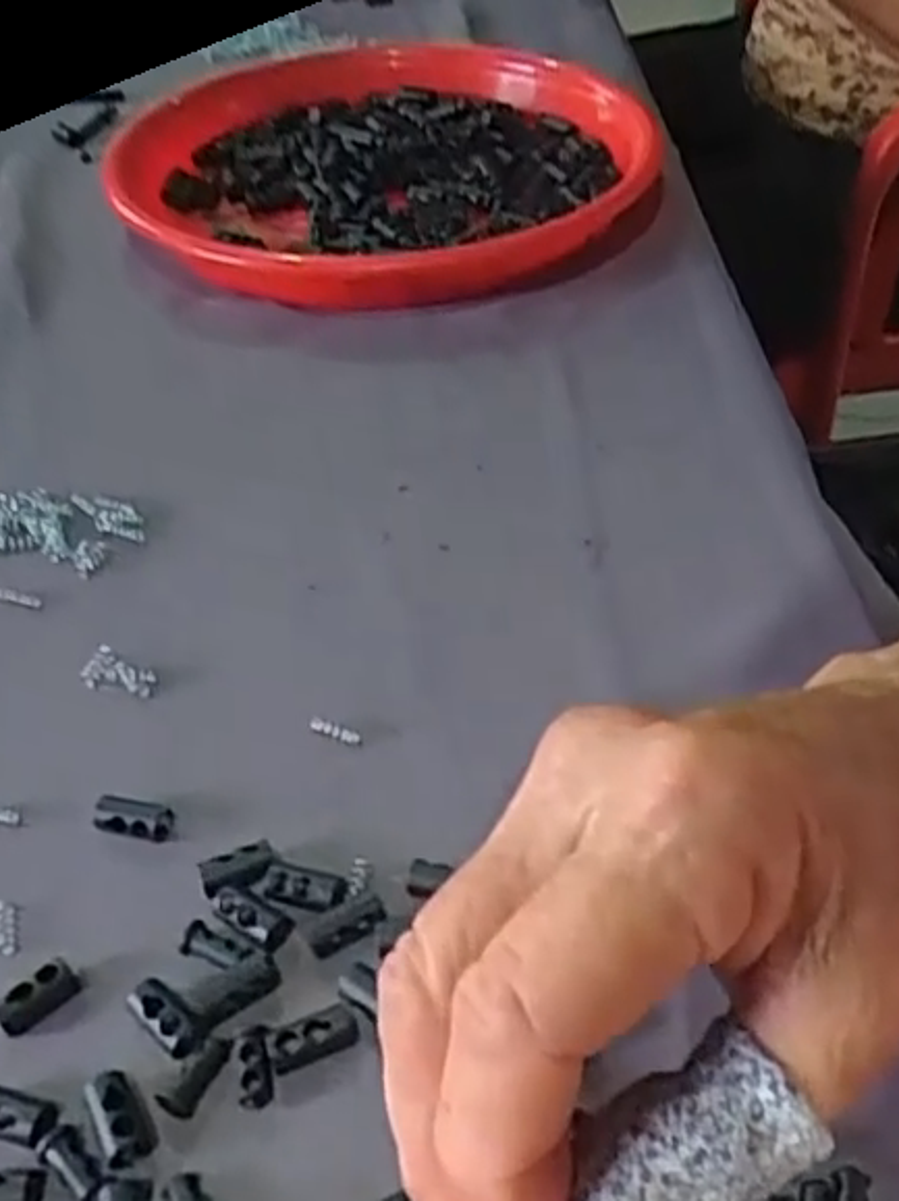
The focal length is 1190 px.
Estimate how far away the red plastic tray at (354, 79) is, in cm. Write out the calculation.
Edges: (102, 174), (660, 174)
Actual span ≈ 25.9 cm
Span in the image = 660 - 102 = 558 px
Distance = focal length · actual span / span in the image = 1190 · 25.9 / 558 = 55.2 cm
